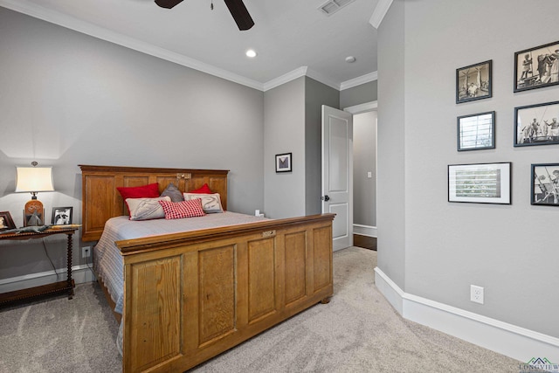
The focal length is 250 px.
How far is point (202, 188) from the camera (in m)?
3.637
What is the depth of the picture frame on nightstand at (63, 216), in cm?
263.1
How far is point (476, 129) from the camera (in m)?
1.762
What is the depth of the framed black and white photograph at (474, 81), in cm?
177.2
